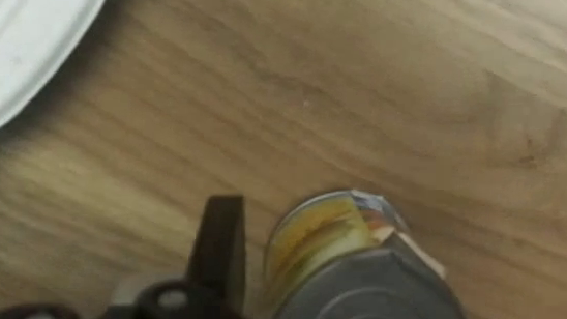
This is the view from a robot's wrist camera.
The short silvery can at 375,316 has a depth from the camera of one hundred sixty millimetres.
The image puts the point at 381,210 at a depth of two hundred one millimetres.
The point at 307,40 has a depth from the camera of two hundred twelve millimetres.
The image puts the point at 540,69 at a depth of two hundred sixteen millimetres.
